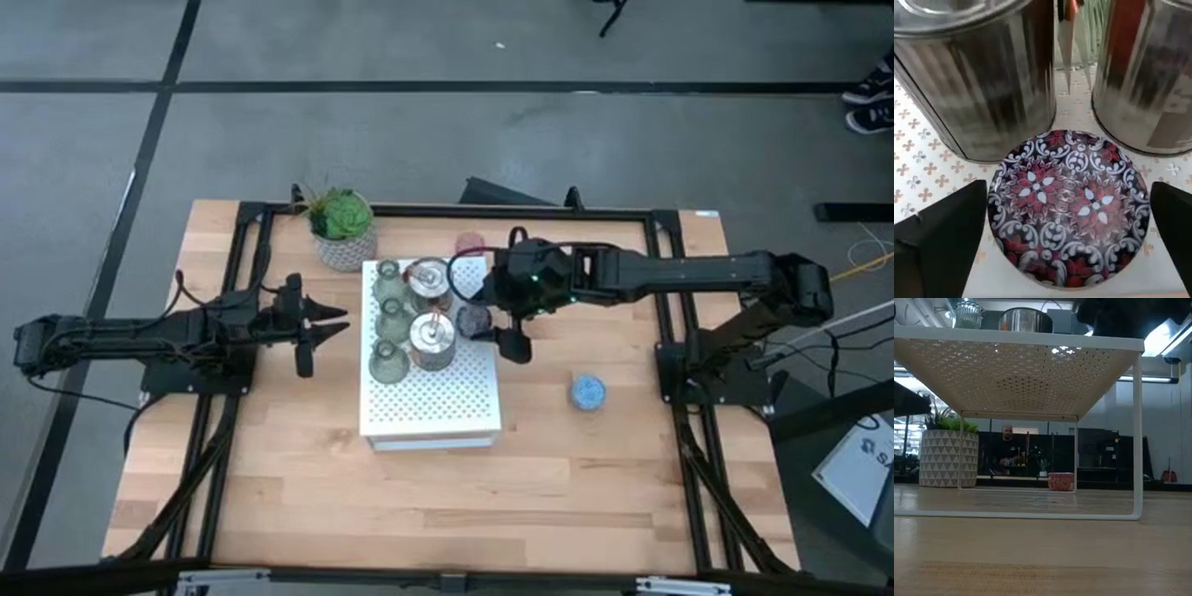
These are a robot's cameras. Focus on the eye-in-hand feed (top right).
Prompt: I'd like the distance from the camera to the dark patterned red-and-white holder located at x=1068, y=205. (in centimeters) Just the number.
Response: 9.1

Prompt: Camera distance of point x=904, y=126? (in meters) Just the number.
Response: 0.169

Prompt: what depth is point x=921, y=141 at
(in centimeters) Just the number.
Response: 16.3

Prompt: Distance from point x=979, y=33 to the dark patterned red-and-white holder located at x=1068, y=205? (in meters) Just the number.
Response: 0.062

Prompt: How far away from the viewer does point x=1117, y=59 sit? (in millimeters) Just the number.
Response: 116

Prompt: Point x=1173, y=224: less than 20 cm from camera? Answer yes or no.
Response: yes

